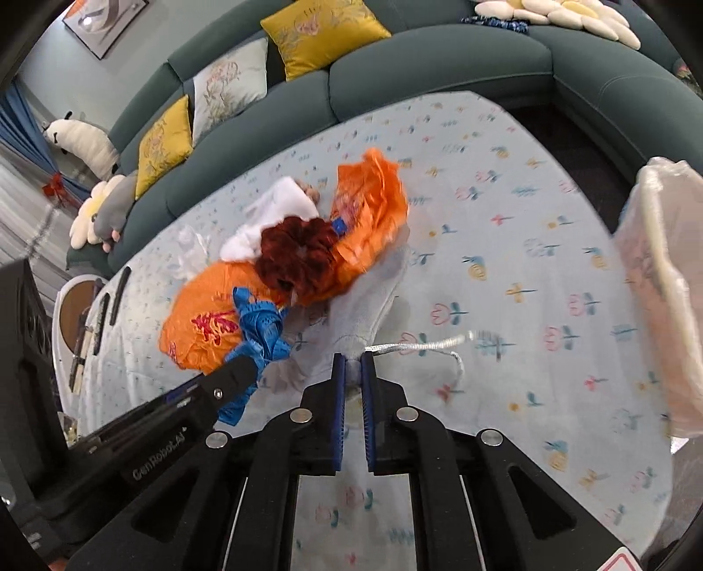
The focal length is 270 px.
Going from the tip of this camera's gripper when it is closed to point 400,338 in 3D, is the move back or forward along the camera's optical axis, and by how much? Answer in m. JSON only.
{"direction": "forward", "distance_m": 0.049}

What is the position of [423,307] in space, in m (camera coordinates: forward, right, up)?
(0.181, 0.047, -0.008)

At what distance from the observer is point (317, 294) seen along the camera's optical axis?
0.645 ft

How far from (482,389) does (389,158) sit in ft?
0.782

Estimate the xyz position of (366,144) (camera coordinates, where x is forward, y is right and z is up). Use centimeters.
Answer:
(29.3, 1.6, 18.2)

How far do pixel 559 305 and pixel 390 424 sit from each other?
0.461 ft

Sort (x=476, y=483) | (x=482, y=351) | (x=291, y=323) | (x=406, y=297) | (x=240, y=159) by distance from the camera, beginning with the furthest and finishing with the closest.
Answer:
(x=240, y=159) > (x=291, y=323) > (x=406, y=297) > (x=482, y=351) > (x=476, y=483)

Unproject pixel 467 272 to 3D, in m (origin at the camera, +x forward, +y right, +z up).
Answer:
(0.177, 0.079, 0.016)

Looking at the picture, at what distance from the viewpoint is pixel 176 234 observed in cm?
42.8

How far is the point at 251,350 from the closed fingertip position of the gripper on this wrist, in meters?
0.063

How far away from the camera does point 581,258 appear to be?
0.464ft

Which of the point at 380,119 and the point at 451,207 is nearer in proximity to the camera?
the point at 451,207

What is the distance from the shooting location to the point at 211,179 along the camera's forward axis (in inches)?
29.39

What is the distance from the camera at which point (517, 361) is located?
0.456 ft

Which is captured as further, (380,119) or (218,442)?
(380,119)

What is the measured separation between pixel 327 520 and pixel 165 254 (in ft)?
1.598

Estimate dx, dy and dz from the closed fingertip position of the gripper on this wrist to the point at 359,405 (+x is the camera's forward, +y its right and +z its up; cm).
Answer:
(4.0, 0.3, -3.5)

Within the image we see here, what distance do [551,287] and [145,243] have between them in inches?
51.09

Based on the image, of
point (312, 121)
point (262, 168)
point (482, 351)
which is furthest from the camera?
point (312, 121)

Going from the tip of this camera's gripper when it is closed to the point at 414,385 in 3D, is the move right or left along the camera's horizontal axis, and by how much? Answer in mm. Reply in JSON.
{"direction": "right", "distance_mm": 37}

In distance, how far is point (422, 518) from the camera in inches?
1.67

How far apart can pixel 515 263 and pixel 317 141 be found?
0.318 metres

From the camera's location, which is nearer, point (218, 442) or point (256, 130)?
point (218, 442)

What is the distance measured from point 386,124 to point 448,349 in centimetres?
28.9

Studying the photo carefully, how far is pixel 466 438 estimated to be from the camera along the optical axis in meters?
0.070

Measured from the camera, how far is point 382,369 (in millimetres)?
174

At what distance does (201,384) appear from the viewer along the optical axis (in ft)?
0.343
